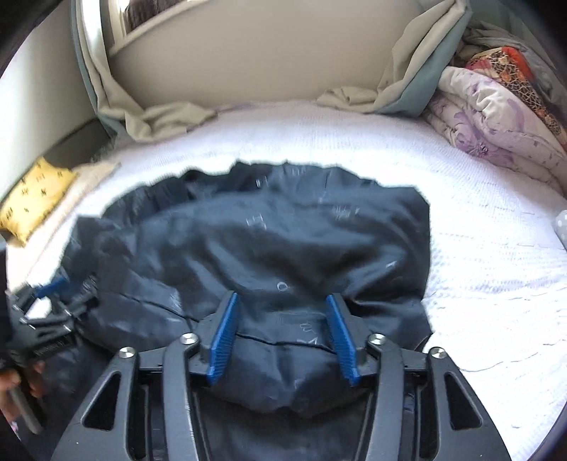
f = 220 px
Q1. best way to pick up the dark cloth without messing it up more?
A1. Pinch it gently at an edge or corner through all the layers and lift slowly so it doesn't snag or unfold.

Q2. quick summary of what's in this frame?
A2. A gripper with two blue-tipped fingers is over a bunched-up dark patterned cloth on a bed with a white cover, with a second gripper partly visible at the left edge.

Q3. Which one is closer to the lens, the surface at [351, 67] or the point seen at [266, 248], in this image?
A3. Closer: the point seen at [266, 248]

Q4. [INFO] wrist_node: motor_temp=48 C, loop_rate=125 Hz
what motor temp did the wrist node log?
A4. It logged a motor temp of 48 C.

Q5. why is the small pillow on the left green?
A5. It isn't green, the small pillow on the left is yellow.

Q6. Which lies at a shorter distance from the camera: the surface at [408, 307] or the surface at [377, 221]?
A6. The surface at [408, 307] is the nearer one.

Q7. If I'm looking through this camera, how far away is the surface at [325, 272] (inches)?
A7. Estimated at 5.4in.

